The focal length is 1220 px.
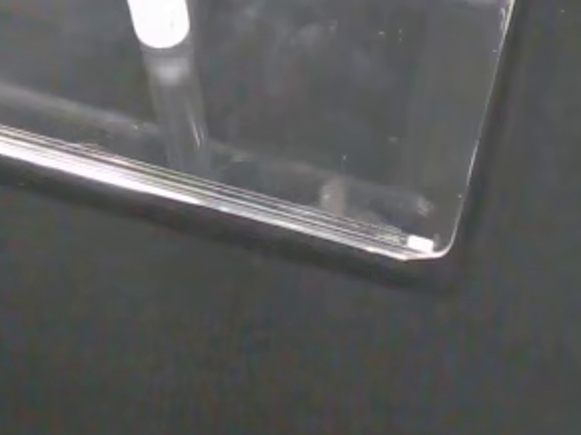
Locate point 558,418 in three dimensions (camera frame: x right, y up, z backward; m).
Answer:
(0.072, -0.054, -0.327)

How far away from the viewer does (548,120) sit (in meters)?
0.357

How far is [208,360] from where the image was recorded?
33.2cm

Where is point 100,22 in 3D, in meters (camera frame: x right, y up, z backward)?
(-0.056, 0.058, -0.365)

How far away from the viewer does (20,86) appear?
35.8 centimetres

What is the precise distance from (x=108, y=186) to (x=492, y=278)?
0.363 feet

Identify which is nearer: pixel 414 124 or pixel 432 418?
pixel 432 418

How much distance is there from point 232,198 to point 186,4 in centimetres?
6.4

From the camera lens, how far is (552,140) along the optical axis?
354 millimetres

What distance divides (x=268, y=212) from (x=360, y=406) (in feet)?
0.197

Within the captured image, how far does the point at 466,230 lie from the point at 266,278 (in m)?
0.058

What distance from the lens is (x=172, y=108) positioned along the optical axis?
0.356 meters

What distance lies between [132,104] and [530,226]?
0.392 feet

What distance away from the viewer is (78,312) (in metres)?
0.337

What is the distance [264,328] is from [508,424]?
7.1 centimetres

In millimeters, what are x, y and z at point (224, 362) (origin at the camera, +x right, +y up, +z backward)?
(-17, -39, -333)

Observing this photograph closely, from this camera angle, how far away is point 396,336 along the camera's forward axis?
33.5cm

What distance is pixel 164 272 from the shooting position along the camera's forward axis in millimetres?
341

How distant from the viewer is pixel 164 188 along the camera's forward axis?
348 millimetres

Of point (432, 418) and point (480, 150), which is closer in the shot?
point (432, 418)

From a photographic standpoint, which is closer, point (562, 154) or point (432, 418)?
point (432, 418)
